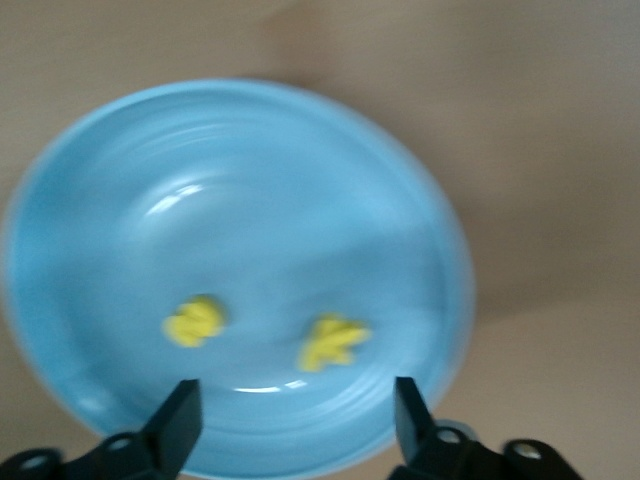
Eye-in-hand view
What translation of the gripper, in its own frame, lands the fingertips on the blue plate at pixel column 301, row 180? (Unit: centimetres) 0 cm right, 9 cm up, 1 cm forward
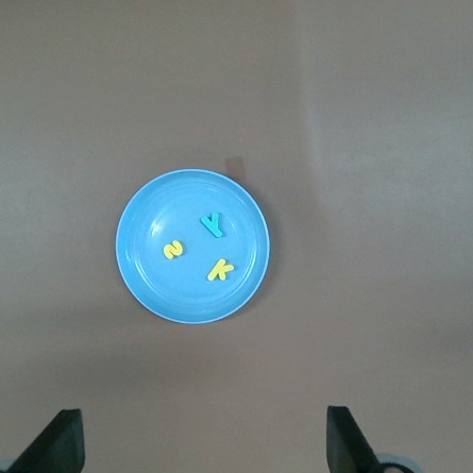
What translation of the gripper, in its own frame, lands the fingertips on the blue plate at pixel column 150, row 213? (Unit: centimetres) 10 cm left, 9 cm up, 38 cm forward
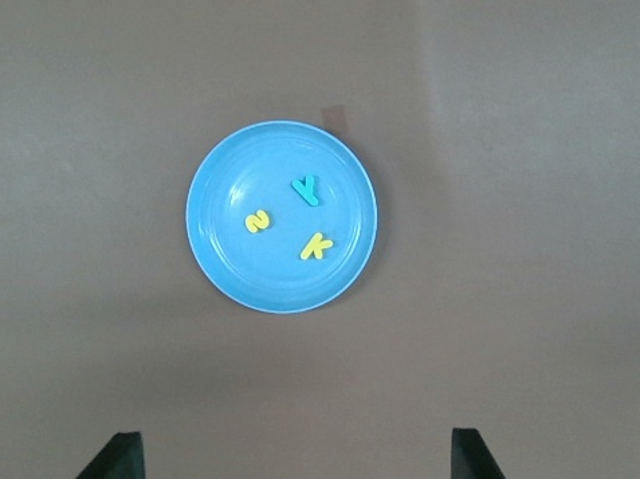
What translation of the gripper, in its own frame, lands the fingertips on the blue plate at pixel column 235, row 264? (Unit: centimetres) 9 cm left, 0 cm up, 40 cm forward
